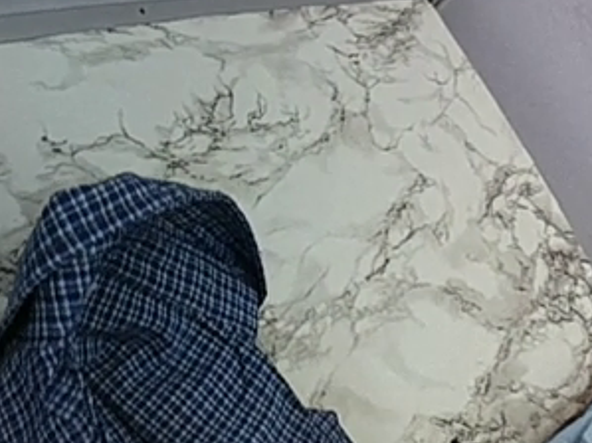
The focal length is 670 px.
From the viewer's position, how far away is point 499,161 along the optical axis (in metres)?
0.619

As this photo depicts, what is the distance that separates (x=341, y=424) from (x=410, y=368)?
73 mm

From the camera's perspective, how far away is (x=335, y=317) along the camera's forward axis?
1.413 feet

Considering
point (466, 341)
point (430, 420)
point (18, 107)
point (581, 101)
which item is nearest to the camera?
point (18, 107)

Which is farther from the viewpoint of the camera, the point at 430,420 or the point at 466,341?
the point at 466,341

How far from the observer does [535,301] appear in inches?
21.97

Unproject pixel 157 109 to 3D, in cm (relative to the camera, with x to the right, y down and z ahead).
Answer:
(-8.9, -7.2, 42.1)

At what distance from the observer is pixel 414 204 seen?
521 mm

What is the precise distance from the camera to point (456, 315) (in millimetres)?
494

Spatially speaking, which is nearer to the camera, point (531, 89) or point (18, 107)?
point (18, 107)

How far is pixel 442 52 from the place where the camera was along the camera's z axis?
2.123 feet

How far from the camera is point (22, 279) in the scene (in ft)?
0.765

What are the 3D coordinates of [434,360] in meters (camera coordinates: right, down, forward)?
(0.099, 0.099, 0.462)

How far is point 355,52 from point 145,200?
0.364 m

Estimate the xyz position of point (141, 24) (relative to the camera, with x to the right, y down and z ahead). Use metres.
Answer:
(-0.108, -0.139, 0.447)

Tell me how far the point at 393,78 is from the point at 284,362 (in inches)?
11.64

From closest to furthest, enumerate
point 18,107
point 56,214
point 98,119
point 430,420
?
point 56,214
point 18,107
point 98,119
point 430,420

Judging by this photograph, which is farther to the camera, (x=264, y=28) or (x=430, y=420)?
(x=264, y=28)

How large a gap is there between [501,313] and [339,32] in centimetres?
27.4

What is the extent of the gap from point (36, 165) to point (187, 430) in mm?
170

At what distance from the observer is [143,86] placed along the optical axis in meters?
0.424

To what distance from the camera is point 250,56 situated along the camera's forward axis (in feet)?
1.611
